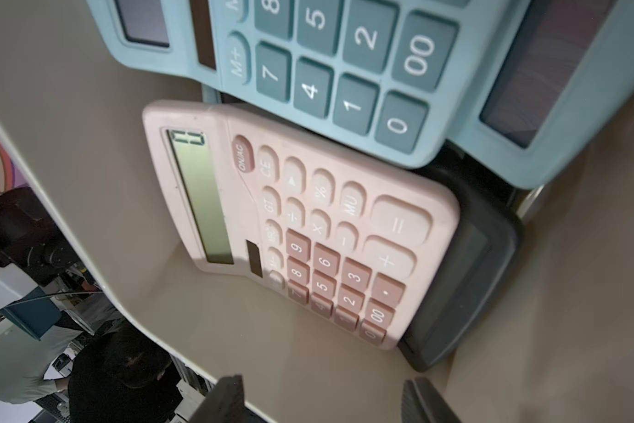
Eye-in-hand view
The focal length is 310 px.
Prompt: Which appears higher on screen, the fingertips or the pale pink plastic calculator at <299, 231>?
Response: The pale pink plastic calculator at <299, 231>.

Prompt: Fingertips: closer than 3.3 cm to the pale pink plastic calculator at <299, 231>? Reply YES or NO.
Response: NO.

